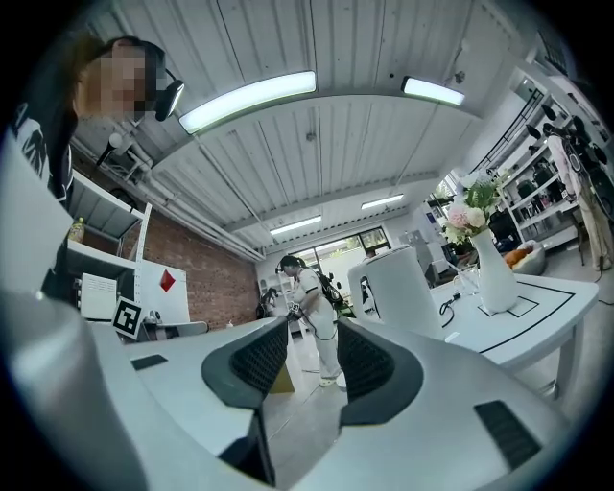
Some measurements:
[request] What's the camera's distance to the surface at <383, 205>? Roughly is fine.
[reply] I'd estimate 422 centimeters.
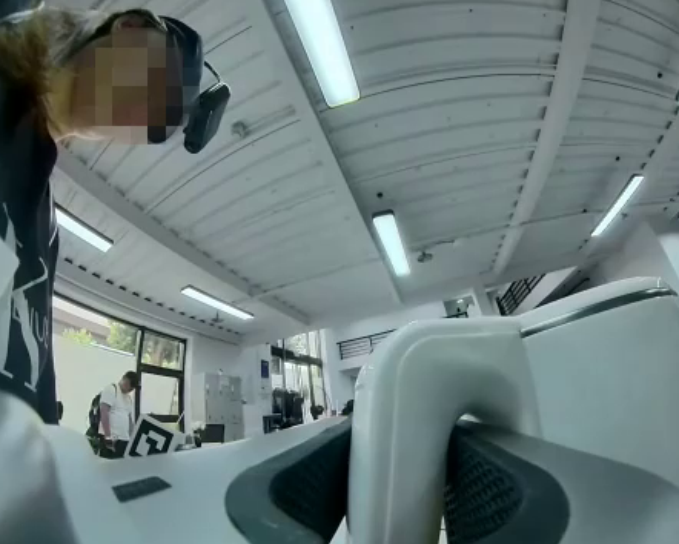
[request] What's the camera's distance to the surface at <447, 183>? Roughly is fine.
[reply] I'd estimate 217 centimeters.
